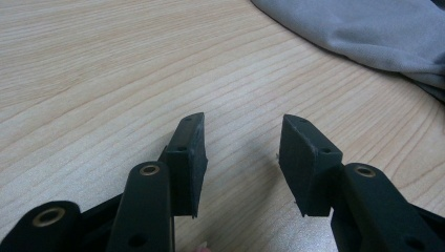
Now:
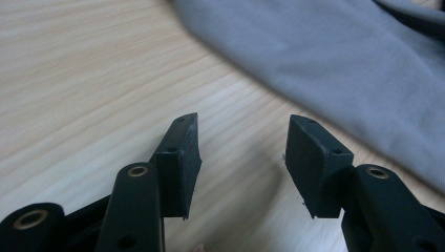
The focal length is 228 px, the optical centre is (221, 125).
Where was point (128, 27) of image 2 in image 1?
out of view
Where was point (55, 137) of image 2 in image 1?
[158, 74]
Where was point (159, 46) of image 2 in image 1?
[229, 15]
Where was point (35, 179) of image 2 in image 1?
[148, 101]
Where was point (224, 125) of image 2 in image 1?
[289, 77]
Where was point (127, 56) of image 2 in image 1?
[205, 20]
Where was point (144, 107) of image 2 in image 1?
[224, 59]
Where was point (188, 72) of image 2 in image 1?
[256, 36]
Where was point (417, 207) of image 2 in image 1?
on the gripper
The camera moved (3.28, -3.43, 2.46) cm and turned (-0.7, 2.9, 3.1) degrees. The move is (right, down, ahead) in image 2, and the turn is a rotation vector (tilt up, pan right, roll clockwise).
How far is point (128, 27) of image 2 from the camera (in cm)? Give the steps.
Same point in image 1: out of view, so can't triangulate
Depth ≈ 14.8 cm
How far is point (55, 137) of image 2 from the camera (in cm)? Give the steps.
Same point in image 1: (158, 74)
Lens distortion: small
Without the rotation = (158, 74) rotated by (0.7, -2.9, -3.1) degrees = (142, 74)
Disparity in x = 142 - 55 = 87 px
Pixels from centre = 142 - 221 = -79 px
Depth = (focal length × move right - pixels from centre × move ahead) / disparity = (228 × 3.28 - (-79) × 2.46) / 87 = (747.84 - (-194.34)) / 87 = 942.18 / 87 = 10.8 cm
